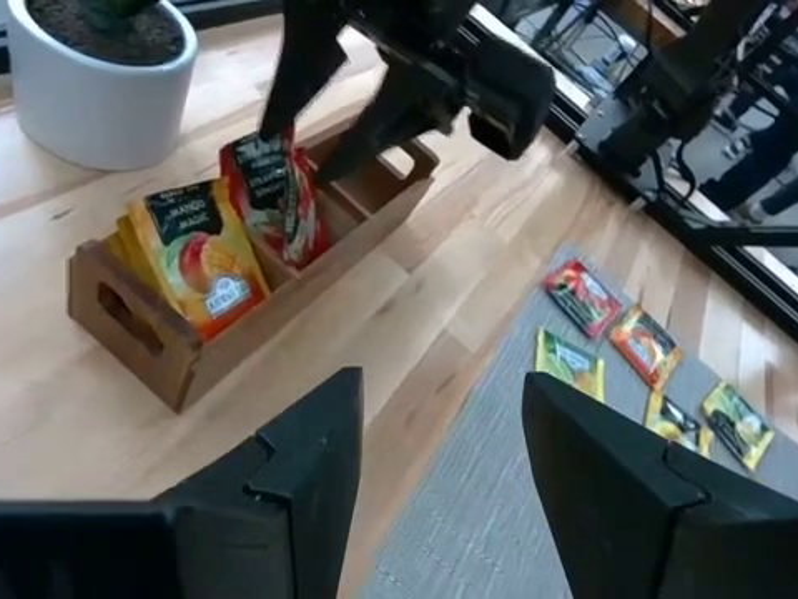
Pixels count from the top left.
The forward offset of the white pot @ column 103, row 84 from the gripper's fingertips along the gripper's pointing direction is 209 mm.
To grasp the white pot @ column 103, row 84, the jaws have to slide left.
